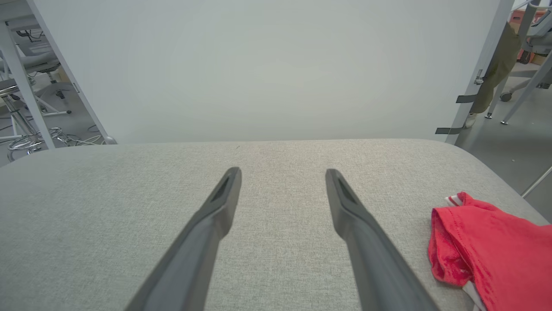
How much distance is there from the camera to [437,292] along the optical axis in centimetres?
19.2

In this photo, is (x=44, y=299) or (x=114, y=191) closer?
(x=44, y=299)

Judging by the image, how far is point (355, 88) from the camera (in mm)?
561

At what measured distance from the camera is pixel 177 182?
13.64 inches

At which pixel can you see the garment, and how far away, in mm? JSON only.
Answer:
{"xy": [492, 246], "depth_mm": 199}

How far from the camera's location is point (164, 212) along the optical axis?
29.4 cm

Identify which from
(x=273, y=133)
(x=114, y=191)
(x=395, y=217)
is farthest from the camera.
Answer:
(x=273, y=133)

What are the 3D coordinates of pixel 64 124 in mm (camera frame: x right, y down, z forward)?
(-1816, -255, 1752)

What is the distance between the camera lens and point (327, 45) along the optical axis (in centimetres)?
51.0

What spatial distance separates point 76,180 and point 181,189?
22.3 cm

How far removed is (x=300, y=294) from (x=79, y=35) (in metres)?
0.877

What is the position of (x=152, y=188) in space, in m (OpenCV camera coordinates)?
(-0.199, 0.056, 0.339)

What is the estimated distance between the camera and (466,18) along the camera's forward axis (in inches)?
16.87

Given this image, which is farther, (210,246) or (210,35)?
(210,35)

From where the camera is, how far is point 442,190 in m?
0.303

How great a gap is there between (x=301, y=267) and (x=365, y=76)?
49.4 cm

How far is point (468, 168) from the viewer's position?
34.9cm

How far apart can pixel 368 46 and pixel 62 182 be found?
27.63 inches
